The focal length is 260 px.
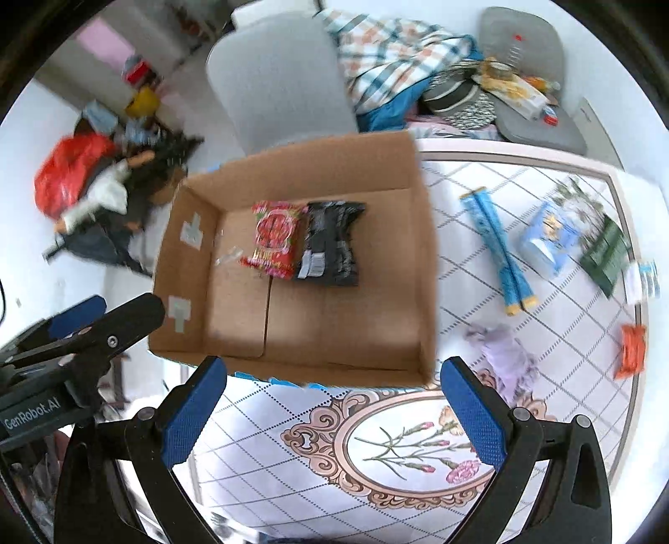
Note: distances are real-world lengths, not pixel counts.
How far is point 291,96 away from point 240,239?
0.534 metres

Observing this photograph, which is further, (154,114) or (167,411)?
(154,114)

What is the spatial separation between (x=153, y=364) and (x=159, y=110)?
2974 mm

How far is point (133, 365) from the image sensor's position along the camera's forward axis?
1.361 meters

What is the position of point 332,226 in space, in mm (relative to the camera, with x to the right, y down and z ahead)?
(2, -74, 323)

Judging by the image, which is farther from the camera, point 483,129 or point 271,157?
point 483,129

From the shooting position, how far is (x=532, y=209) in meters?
0.283

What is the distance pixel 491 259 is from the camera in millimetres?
291

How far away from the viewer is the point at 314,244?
332 millimetres

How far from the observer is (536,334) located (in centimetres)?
25.6

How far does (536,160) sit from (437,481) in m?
0.512

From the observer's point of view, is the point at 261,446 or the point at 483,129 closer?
the point at 261,446

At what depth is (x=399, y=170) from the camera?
299 millimetres

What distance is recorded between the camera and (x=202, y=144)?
1599 mm

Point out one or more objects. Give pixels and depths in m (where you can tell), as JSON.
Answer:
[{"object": "red snack packet", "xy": [276, 239], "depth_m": 0.339}, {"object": "long blue packet", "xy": [496, 252], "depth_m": 0.275}, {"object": "light blue packet", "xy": [547, 239], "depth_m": 0.252}, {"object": "green packet", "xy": [606, 252]}, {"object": "orange packet", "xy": [634, 350]}, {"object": "open cardboard box", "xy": [425, 252]}]

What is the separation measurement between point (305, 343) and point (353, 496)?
0.790 feet

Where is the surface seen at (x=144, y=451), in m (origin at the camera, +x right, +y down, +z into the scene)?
(-0.056, 0.050, 0.049)

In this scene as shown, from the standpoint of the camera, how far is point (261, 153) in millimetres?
283
